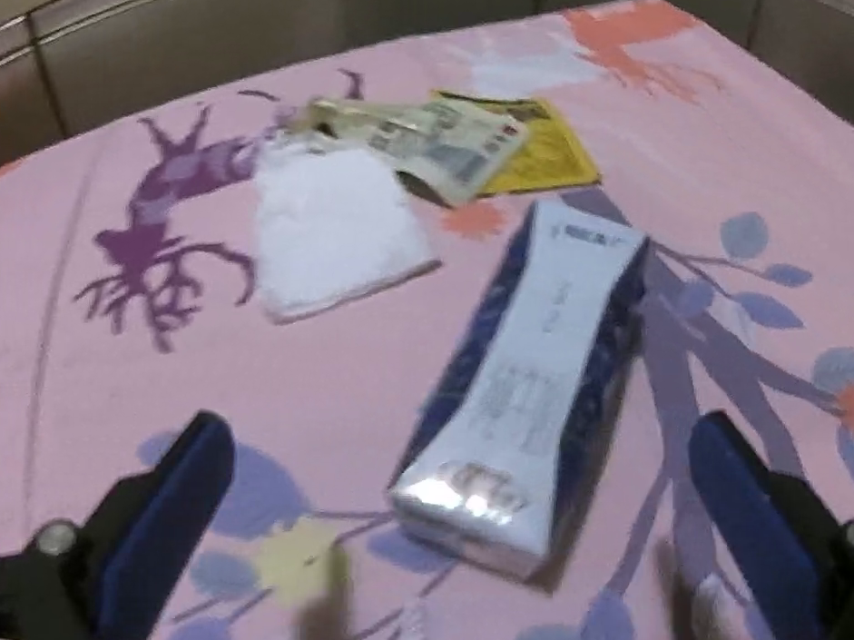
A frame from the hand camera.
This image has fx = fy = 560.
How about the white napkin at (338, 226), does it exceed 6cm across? yep
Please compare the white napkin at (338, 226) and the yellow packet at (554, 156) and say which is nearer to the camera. white napkin
